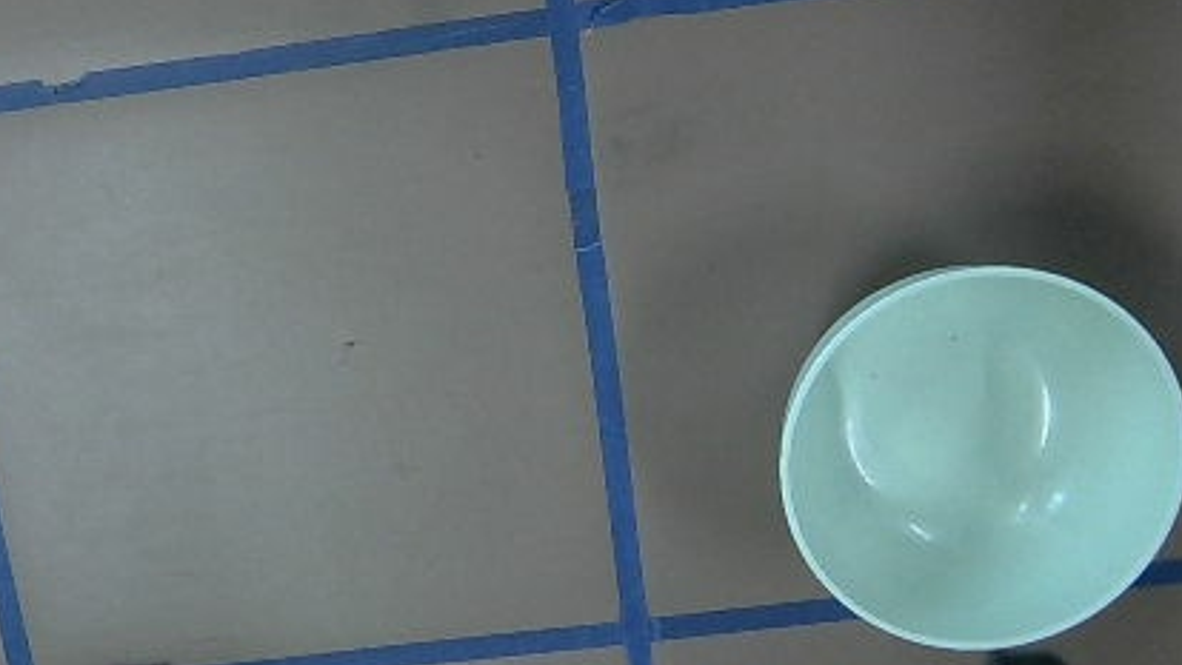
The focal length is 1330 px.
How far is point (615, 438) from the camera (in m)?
0.504
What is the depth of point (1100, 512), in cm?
46.5
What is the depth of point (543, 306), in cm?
49.5
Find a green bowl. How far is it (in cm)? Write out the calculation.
Pixel: (986, 452)
Edges: (985, 266), (985, 649)
Size in pixels = 649 - 266 = 383 px
True size ≈ 13.2 cm
Depth = focal length * true size / size in pixels = 1330 * 13.2 / 383 = 45.8 cm
